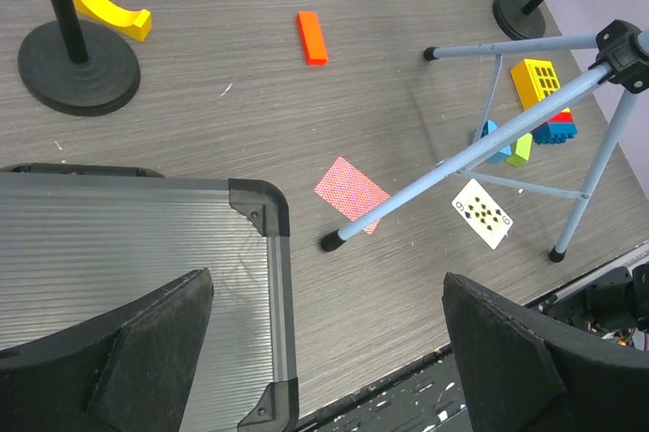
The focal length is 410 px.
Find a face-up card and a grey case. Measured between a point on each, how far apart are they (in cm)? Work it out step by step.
Face-up card: at (475, 206), depth ≈ 57.0 cm
Grey case: at (43, 237), depth ≈ 26.9 cm
Offset across the image ≈ 39.6 cm
Depth offset = 57.0 - 26.9 = 30.1 cm
Total distance = √(offset across the image² + depth offset²) = √(39.6² + 30.1²) = 49.7 cm
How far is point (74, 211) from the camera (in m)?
0.279
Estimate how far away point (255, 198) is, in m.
0.326
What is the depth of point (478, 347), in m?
0.112
